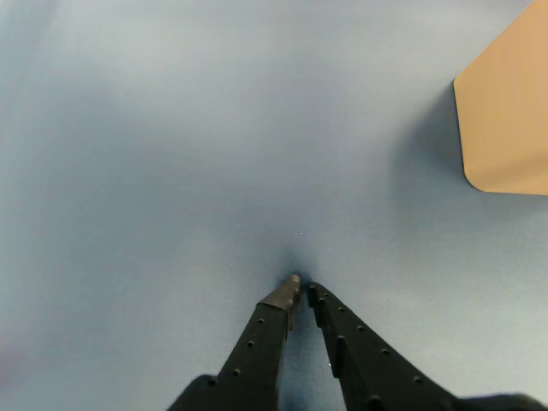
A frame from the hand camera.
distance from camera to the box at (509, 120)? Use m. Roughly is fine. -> 0.11
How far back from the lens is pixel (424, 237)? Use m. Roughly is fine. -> 0.13
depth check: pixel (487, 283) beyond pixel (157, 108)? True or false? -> False
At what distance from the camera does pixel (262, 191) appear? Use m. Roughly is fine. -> 0.14
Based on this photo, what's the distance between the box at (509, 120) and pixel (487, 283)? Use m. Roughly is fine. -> 0.09
